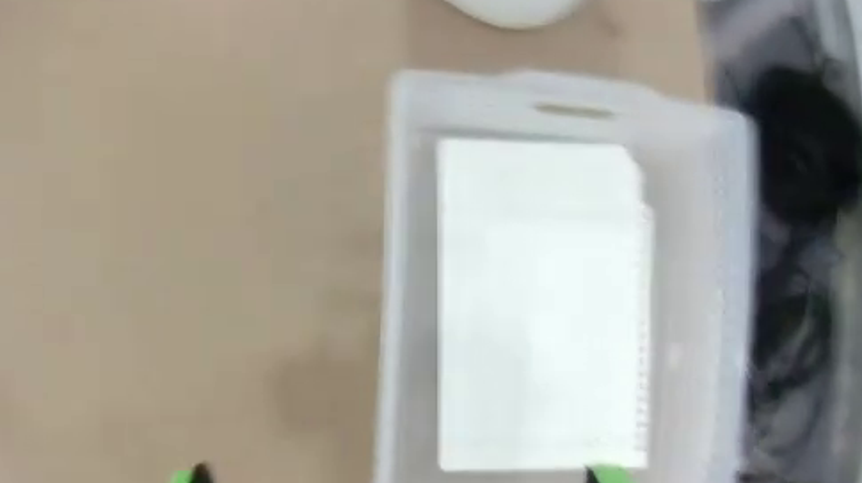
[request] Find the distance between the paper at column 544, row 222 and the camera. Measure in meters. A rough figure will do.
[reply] Depth: 0.40 meters.
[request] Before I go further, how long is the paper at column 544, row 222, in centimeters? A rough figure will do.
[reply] Roughly 21 centimeters at its longest.
